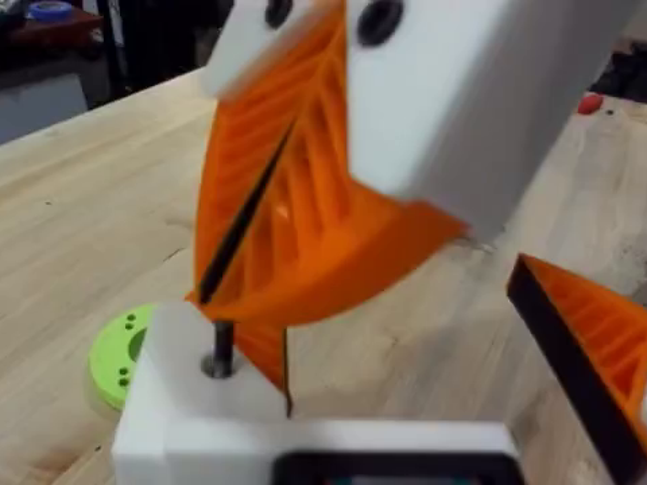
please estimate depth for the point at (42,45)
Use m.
approx. 1.369 m
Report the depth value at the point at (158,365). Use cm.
approx. 11.8 cm
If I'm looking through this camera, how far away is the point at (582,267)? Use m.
approx. 0.481 m
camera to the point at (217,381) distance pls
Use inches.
approx. 4.5 in
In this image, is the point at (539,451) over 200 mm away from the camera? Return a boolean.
true
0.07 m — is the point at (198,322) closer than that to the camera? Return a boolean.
false
